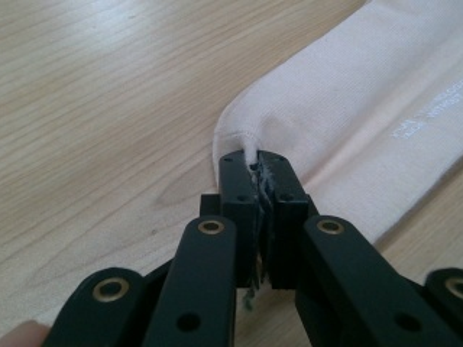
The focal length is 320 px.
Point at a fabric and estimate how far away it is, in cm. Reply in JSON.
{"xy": [376, 106], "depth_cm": 12.4}
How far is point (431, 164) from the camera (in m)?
0.108
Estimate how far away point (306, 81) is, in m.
0.127
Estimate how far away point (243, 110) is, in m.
0.118
